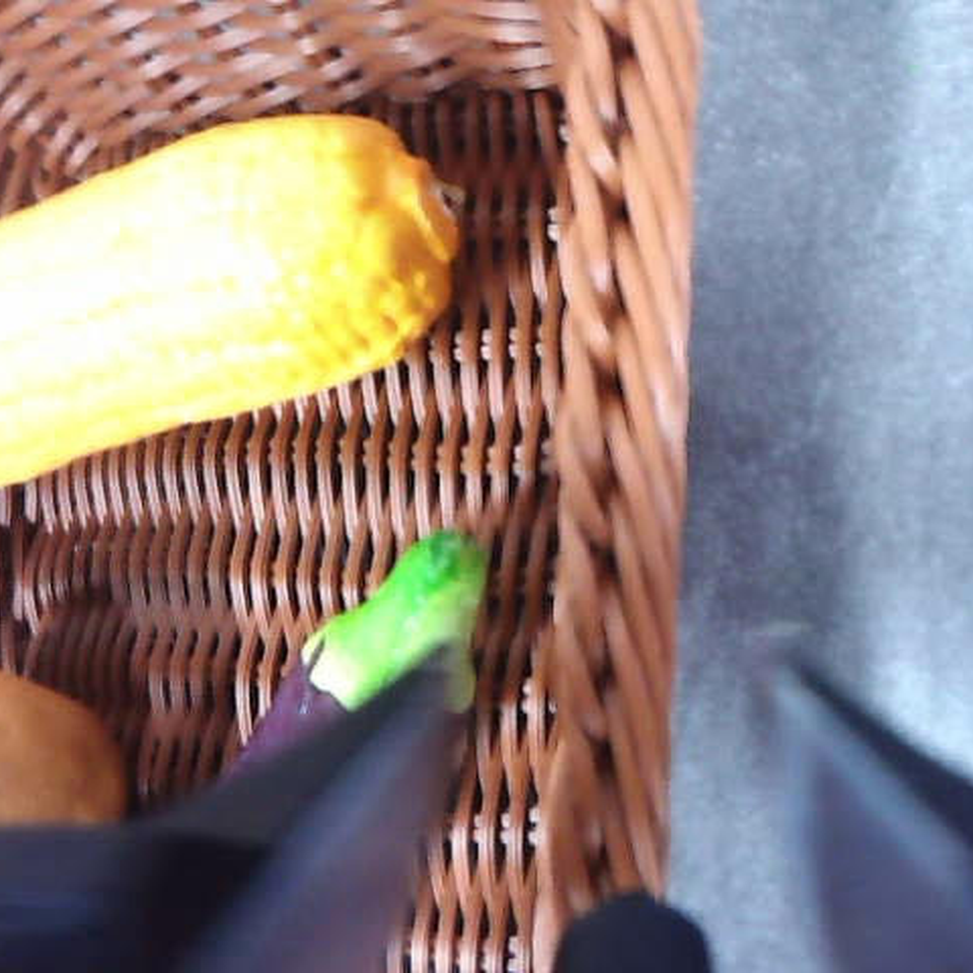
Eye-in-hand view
1. If a wiper moved rightward across the whole photo, which would it pass later, the yellow corn cob or the tan potato?
the yellow corn cob
2. Along the image's horizontal, which way should someone push the tan potato to move it toward the yellow corn cob, left or right?
right
3. If this image were split down the middle into two tiles, which tile would lack the part of the basket at 153,578, left or right?
right
